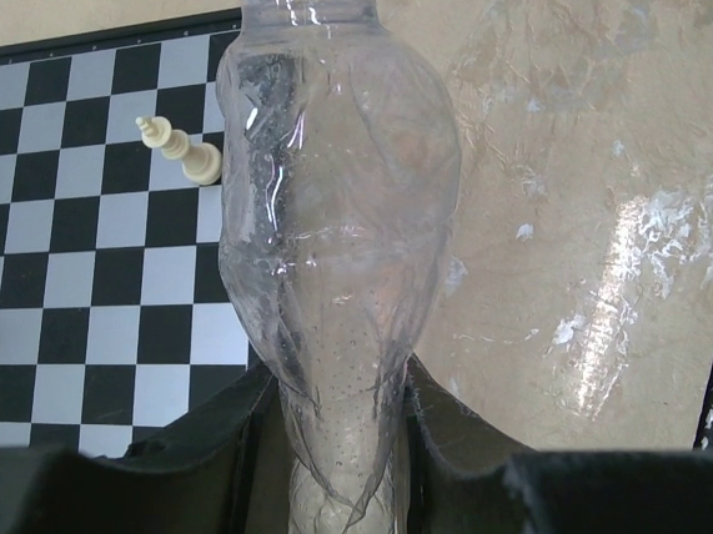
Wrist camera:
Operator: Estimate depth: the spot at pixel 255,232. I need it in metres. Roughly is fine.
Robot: Around 0.08 m.
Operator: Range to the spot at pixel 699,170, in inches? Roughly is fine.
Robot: Around 10 in.
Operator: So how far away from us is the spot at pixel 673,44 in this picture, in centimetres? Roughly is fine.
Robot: Around 27 cm.
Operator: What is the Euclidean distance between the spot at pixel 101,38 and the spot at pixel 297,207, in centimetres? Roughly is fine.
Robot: Around 35 cm.
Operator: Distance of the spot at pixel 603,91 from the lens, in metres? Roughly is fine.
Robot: Around 0.28 m.
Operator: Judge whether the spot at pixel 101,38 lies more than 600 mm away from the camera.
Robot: Nope.
